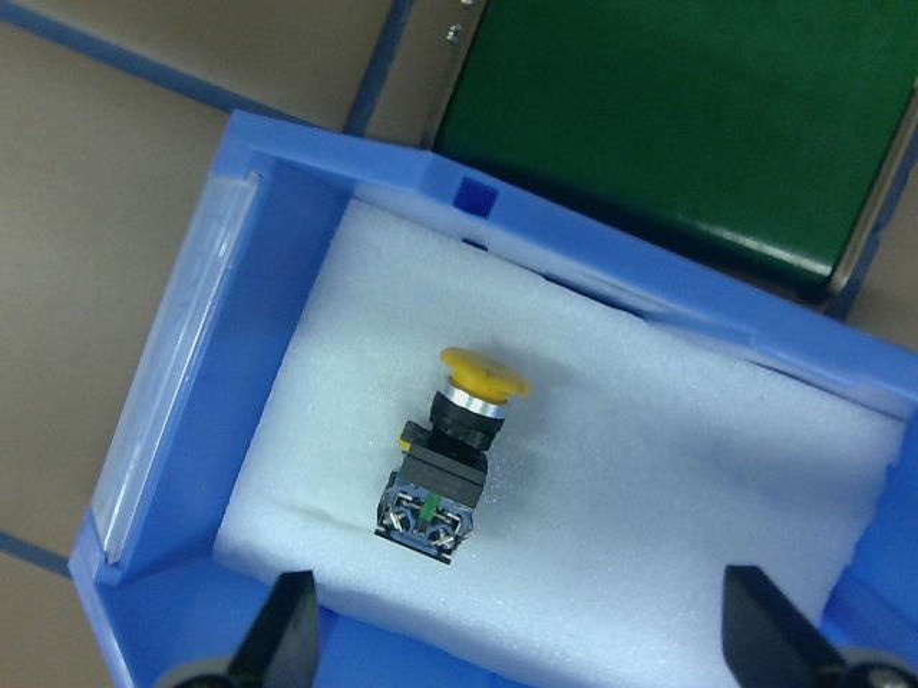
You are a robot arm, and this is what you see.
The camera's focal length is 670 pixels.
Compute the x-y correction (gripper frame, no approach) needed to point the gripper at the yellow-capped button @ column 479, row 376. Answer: 0.7 centimetres left, 3.4 centimetres up
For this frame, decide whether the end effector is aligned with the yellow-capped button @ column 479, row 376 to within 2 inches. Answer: yes
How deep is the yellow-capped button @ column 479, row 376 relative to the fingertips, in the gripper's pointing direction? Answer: 10.5 centimetres
